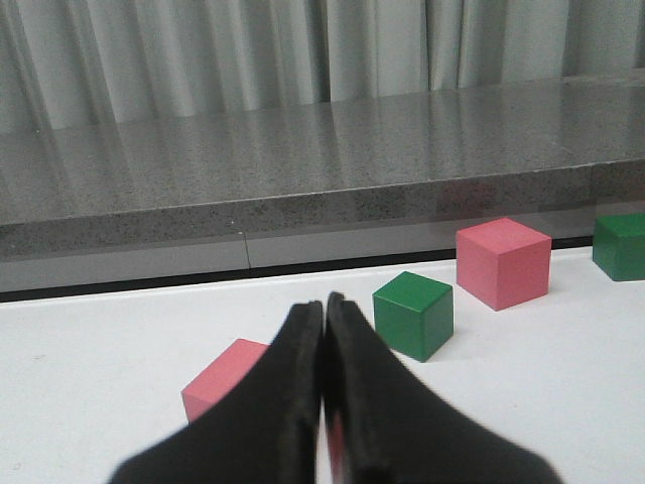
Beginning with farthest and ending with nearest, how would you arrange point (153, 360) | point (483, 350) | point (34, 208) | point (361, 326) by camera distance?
point (34, 208) > point (153, 360) > point (483, 350) > point (361, 326)

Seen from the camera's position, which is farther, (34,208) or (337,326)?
(34,208)

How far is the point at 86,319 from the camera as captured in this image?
52.7cm

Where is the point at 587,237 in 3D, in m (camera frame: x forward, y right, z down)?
(0.557, 0.295, 0.020)

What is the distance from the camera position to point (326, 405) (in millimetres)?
106

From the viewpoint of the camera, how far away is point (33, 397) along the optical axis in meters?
0.418

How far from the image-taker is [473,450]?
0.206 feet

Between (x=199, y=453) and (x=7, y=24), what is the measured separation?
130.8cm

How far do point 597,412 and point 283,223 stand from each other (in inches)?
13.11

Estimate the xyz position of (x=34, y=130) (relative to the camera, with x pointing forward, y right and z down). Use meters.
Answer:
(1.179, -0.682, -0.211)

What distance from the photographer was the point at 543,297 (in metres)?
0.475

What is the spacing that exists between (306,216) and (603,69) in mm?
961

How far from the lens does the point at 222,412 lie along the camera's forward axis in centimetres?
7.2

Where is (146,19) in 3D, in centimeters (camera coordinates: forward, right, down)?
(110.1, -39.0, -44.2)

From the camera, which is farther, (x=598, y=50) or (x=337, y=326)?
(x=598, y=50)

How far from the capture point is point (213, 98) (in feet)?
3.801

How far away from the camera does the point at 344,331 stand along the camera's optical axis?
10.3 centimetres

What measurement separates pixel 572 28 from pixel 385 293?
0.982 m

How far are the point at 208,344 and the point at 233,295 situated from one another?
84 millimetres

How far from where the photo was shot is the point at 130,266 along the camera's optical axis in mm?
575

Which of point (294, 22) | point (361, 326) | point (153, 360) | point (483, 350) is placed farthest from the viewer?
point (294, 22)

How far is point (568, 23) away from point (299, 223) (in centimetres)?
88.9
